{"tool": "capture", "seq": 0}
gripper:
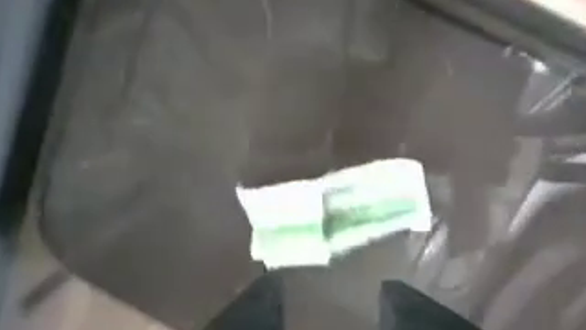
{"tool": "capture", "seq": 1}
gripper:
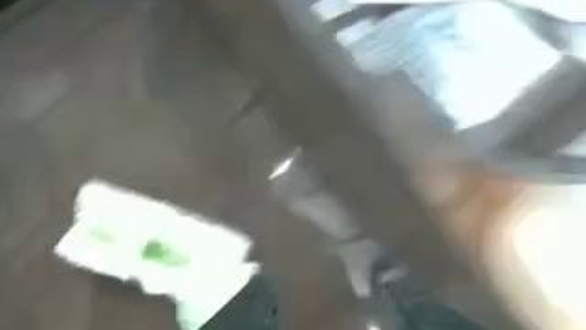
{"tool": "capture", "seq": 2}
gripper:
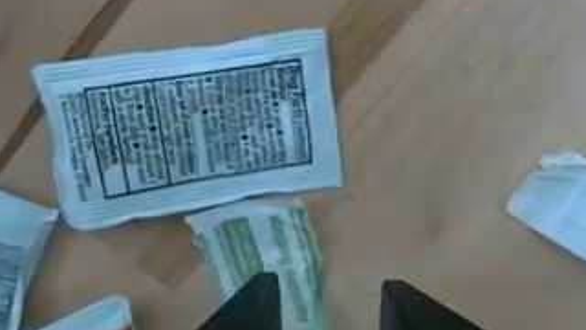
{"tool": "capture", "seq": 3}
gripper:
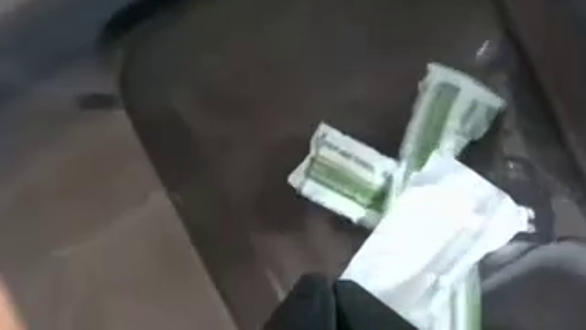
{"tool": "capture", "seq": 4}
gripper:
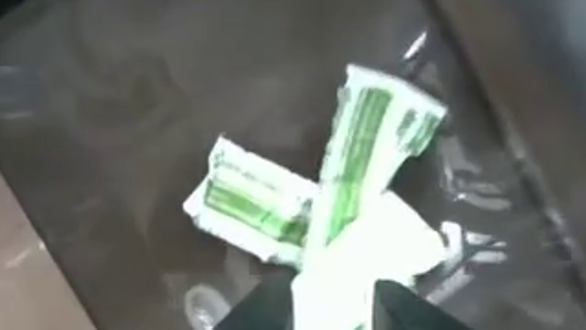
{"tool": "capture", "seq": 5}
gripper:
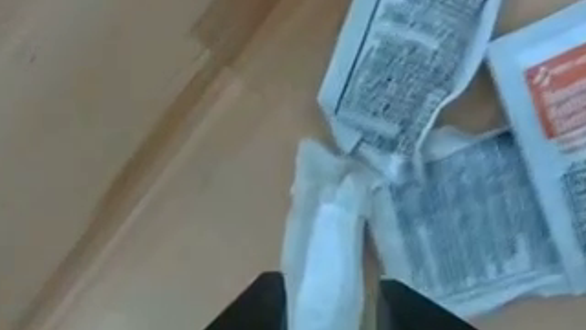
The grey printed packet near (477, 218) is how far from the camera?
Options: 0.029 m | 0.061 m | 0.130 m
0.130 m
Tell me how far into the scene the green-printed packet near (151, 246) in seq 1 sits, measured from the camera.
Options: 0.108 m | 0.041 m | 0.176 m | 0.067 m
0.176 m
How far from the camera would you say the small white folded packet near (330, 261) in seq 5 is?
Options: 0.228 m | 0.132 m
0.132 m
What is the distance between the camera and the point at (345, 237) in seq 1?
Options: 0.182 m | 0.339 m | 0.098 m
0.182 m
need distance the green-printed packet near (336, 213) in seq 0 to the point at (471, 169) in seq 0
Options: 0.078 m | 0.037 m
0.037 m
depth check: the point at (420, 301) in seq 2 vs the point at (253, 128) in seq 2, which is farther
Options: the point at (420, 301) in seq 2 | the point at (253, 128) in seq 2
the point at (253, 128) in seq 2
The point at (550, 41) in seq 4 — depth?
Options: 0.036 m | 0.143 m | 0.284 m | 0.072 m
0.143 m
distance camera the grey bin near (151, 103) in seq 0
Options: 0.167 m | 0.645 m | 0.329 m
0.167 m
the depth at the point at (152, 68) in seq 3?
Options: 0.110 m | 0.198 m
0.198 m
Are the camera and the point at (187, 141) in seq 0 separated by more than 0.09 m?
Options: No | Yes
Yes
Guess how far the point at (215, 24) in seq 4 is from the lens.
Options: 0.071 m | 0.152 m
0.152 m
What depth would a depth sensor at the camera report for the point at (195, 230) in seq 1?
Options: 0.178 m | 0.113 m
0.178 m
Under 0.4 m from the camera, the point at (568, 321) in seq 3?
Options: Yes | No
Yes
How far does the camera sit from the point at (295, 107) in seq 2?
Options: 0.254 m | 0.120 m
0.120 m
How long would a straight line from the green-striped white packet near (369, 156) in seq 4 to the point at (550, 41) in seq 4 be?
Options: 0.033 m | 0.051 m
0.051 m
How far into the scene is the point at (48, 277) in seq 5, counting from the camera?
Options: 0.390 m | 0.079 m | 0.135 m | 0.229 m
0.135 m
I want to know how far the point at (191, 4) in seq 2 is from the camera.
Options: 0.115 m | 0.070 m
0.115 m
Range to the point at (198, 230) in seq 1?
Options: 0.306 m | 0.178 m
0.178 m
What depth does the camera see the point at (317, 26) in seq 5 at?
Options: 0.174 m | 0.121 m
0.121 m
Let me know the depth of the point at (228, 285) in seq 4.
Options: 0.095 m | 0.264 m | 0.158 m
0.158 m
